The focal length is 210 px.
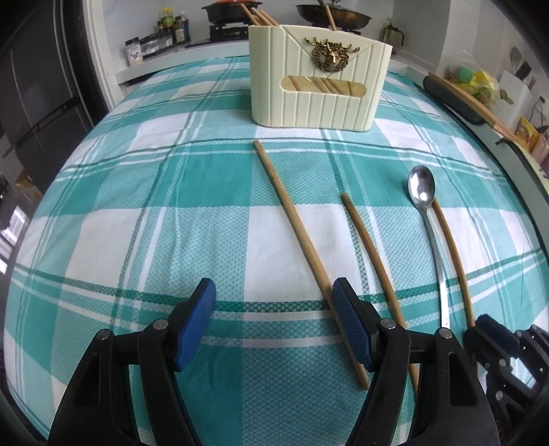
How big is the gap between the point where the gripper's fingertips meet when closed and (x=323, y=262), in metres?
0.035

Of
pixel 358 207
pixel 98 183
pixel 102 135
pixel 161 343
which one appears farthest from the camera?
pixel 102 135

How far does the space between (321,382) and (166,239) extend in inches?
5.58

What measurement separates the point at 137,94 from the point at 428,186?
23.26 inches

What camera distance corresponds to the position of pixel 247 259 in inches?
5.40

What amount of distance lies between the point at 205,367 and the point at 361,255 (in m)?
0.124

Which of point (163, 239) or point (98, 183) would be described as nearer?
point (163, 239)

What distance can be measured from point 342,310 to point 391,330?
33 mm

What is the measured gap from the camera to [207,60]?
470 millimetres

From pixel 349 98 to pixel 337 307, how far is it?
21.3cm

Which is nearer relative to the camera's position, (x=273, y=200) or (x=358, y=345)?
(x=358, y=345)

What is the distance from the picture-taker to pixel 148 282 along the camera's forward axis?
125 millimetres

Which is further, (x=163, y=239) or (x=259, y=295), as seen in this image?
(x=163, y=239)

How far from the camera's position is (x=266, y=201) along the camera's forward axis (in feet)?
0.542

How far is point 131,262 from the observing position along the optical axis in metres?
0.132

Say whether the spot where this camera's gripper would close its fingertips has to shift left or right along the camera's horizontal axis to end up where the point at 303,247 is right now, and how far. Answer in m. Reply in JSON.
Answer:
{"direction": "right", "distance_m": 0.021}

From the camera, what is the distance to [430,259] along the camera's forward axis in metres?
0.135

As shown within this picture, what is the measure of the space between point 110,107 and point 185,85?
417 millimetres

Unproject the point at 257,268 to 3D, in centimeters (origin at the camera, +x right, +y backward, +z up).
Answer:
(-1.0, -13.4, -2.6)

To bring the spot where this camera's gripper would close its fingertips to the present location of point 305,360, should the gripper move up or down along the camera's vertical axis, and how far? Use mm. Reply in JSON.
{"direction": "down", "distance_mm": 40}

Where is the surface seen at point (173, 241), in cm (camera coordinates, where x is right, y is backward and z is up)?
(-7.3, -14.5, -1.0)

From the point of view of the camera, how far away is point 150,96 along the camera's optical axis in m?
0.336

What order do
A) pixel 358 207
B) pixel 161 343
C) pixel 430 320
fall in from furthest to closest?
pixel 358 207 > pixel 430 320 > pixel 161 343

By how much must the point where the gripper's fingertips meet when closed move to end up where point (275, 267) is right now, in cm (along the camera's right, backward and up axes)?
(0.2, -0.4, 0.9)

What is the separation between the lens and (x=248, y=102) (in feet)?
0.902

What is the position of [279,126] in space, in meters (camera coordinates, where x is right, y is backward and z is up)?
(0.008, -0.227, 0.117)

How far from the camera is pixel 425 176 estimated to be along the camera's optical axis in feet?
0.527
